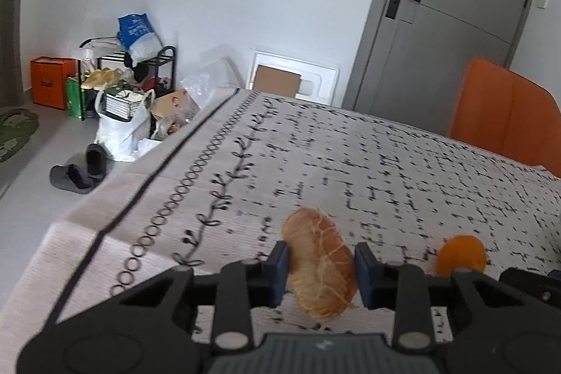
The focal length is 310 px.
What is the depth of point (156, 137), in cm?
145.1
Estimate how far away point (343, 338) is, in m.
0.060
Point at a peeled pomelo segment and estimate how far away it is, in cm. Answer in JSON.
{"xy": [321, 269], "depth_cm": 12.6}
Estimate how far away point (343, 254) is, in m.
0.132
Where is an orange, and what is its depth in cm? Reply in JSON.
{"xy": [461, 255], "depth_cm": 21.6}
